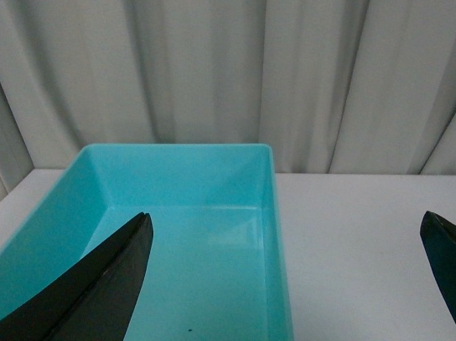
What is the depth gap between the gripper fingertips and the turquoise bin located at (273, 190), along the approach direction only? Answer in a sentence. The turquoise bin located at (273, 190) lies ahead of the gripper tips, along the gripper axis, by 20.0 centimeters.
